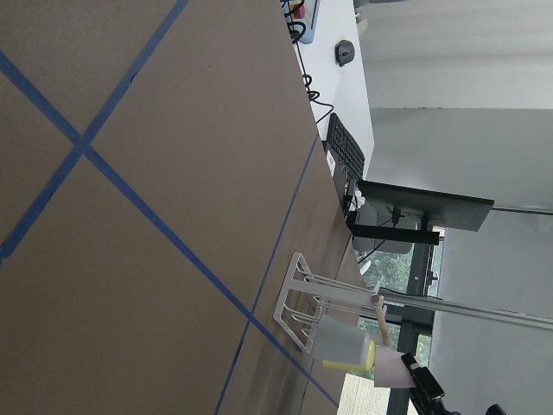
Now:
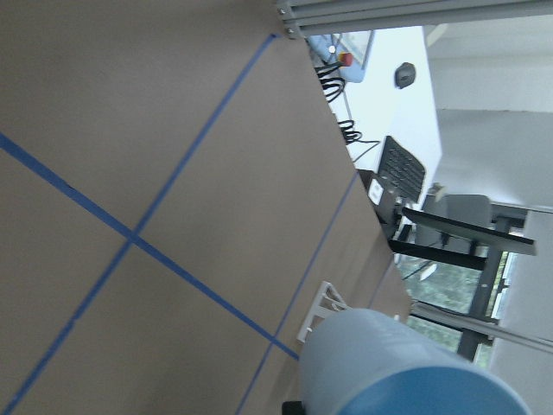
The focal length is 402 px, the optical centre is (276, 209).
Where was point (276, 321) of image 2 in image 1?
[252, 293]
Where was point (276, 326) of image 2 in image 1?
[253, 300]
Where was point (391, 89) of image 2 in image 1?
[333, 64]
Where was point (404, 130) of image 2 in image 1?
[345, 112]
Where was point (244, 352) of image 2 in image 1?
[222, 329]
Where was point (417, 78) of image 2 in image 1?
[355, 55]
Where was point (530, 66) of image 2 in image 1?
[441, 65]
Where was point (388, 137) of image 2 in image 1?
[334, 115]
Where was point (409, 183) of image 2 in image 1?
[352, 167]
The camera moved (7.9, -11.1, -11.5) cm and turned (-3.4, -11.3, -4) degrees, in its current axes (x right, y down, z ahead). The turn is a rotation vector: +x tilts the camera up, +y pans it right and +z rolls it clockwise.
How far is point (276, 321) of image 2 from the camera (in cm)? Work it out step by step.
Same point in image 1: (252, 293)
Lens distortion: small
Without the rotation = (252, 293) rotated by (3.4, 11.3, 4) degrees = (326, 270)
Parallax in y = 270 - 321 = -51 px
Pixels from centre = 270 - 209 = 61 px
Depth = (focal length × move down - pixels from centre × move ahead) / parallax = (402 × (-11.1) - 61 × (-11.5)) / (-51) = (-4462.2 - (-701.5)) / (-51) = -3760.7 / (-51) = 73.7 cm
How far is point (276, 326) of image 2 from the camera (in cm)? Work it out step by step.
Same point in image 1: (253, 300)
Lens distortion: small
Without the rotation = (253, 300) rotated by (3.4, 11.3, 4) degrees = (327, 277)
Parallax in x = 327 - 276 = 51 px
Pixels from centre = 327 - 276 = 51 px
Depth = (focal length × move right - pixels from centre × move ahead) / parallax = (402 × 7.9 - 51 × (-11.5)) / 51 = (3175.8 - (-586.5)) / 51 = 3762.3 / 51 = 73.8 cm
